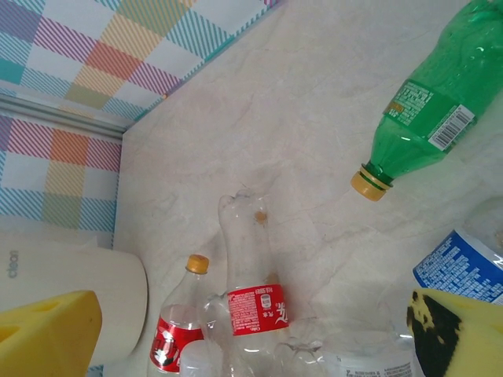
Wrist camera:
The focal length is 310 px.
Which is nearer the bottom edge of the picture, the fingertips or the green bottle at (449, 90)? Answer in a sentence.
The fingertips are nearer the bottom of the picture than the green bottle at (449, 90).

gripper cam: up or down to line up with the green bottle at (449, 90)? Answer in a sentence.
Go up.

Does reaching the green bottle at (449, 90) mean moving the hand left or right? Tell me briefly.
Easy: right.

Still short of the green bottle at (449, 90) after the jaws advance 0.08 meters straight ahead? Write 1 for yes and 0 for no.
1

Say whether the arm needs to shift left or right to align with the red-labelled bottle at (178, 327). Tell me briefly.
Left, no doubt.

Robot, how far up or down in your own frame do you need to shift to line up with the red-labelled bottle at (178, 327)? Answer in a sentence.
Offset is 0.279 meters down.

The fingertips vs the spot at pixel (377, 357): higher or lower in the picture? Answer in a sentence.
In the picture, the fingertips appear higher than the spot at pixel (377, 357).

